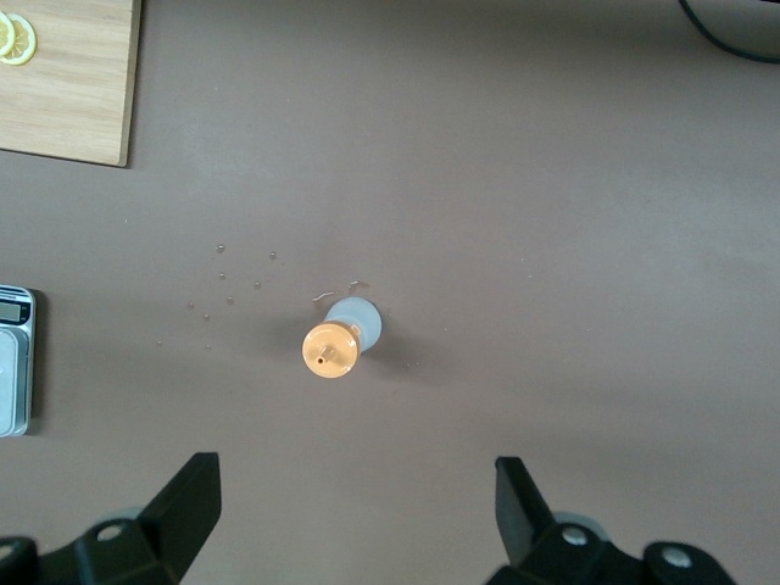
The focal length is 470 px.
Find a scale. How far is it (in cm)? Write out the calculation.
Position in the image: (17, 301)
Opposite edges: (17, 288), (17, 434)
Span in the image = 434 − 288 = 146 px
Physical span ≈ 19.5 cm
Distance = focal length × physical span ÷ span in the image = 470 × 19.5 ÷ 146 = 62.8 cm
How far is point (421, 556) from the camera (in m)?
0.635
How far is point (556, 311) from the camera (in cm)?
59.1
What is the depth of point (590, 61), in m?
0.559
